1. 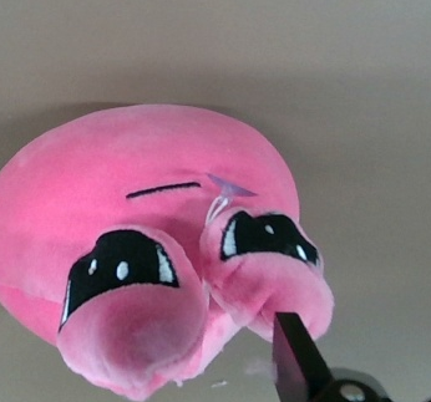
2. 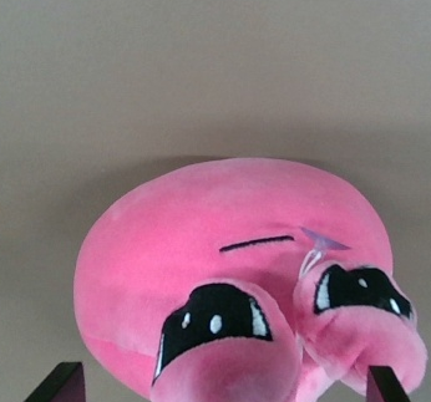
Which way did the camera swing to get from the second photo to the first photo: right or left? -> right
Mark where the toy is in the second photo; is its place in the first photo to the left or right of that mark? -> left
